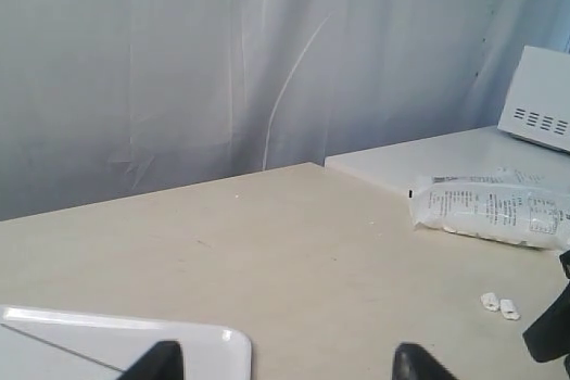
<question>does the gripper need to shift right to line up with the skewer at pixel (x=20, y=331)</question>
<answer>no</answer>
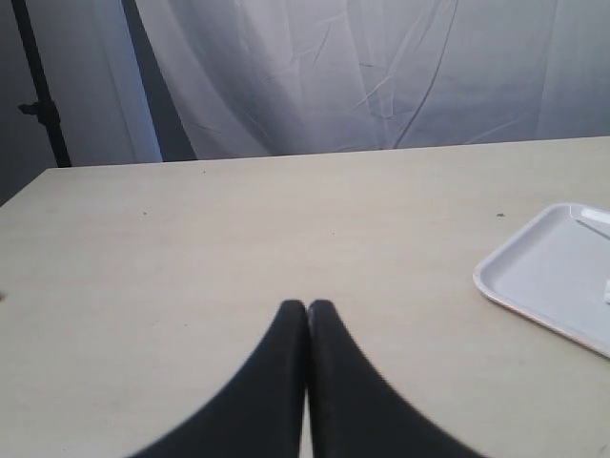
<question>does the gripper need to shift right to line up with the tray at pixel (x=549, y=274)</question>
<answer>yes</answer>
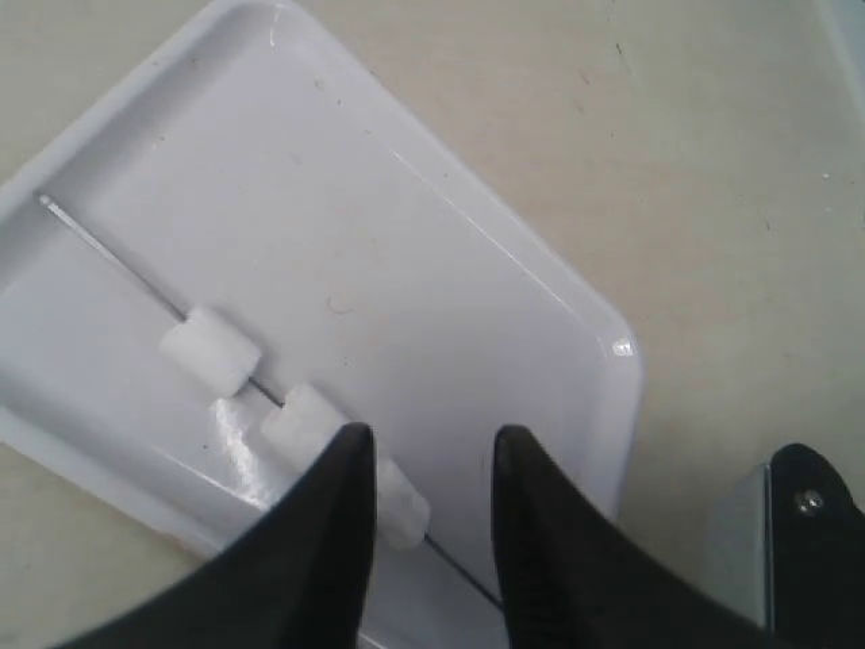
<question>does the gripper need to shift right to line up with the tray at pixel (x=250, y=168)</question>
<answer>no</answer>
